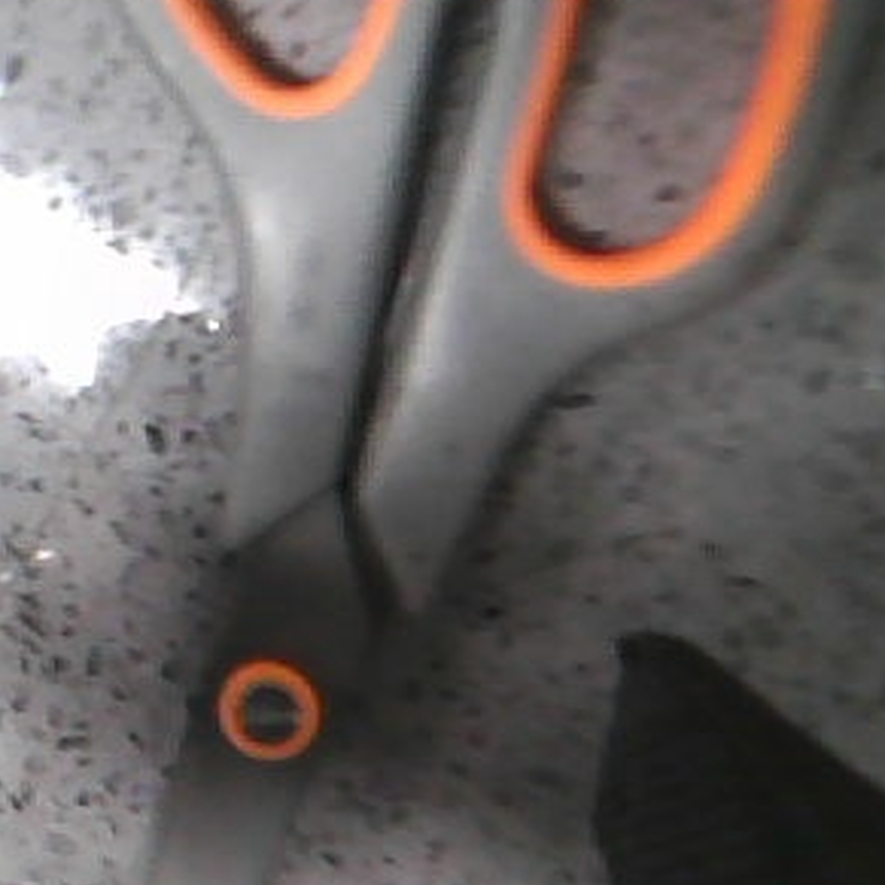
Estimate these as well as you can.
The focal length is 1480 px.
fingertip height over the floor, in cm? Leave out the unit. 4.5
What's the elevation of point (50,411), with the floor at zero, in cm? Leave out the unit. 0.0
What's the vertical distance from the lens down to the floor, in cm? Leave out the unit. 15.6
